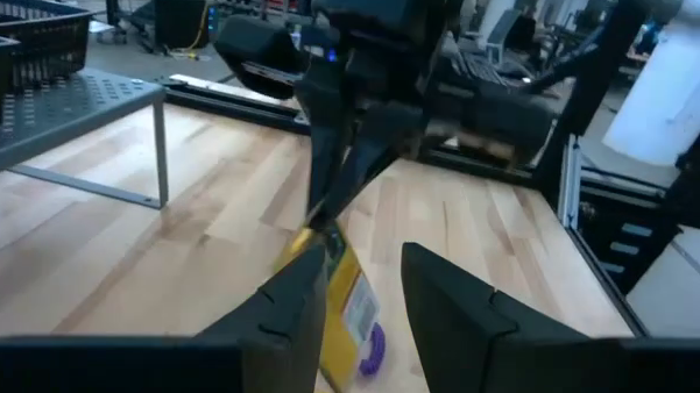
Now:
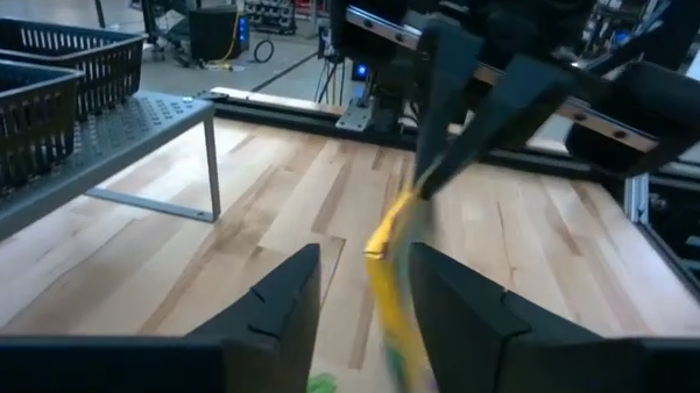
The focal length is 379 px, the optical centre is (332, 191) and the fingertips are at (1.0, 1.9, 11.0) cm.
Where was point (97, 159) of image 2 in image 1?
[29, 134]
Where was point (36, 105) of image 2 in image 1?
out of view
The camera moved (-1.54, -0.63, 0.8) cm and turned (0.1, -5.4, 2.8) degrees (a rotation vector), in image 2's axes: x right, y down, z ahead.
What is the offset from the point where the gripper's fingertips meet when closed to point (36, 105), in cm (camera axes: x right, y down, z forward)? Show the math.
Same point in image 1: out of view, so can't triangulate
Depth ≈ 20.8 cm
Right of the camera ≈ -16.5 cm
Down from the camera ≈ -4.8 cm
From the fingertips = (right, down, depth) − fingertips = (-16.5, -4.8, 20.8) − (1.0, 1.9, 11.0) = (-17.5, -6.7, 9.8) cm
Is that point where the fingertips would close? no
